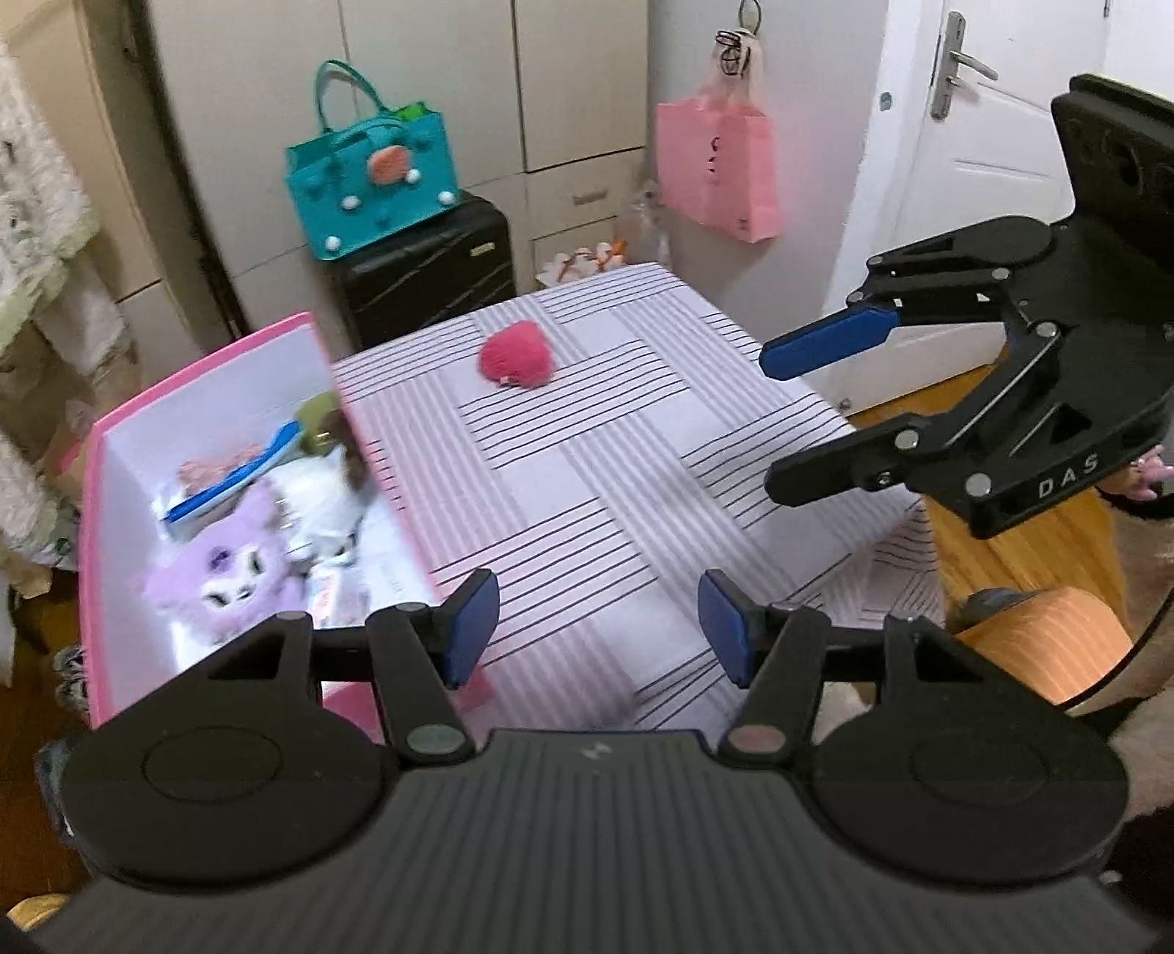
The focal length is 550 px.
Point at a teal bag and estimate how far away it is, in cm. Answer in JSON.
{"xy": [376, 177], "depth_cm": 79.1}
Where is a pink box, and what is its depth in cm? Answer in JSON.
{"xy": [234, 398], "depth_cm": 36.0}
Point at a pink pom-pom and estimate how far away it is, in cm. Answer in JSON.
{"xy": [519, 356], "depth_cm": 44.3}
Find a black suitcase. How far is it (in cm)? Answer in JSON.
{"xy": [450, 266], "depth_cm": 96.7}
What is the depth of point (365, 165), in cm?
78.3
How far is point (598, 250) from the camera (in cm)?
139.8
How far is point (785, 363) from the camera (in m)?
0.210
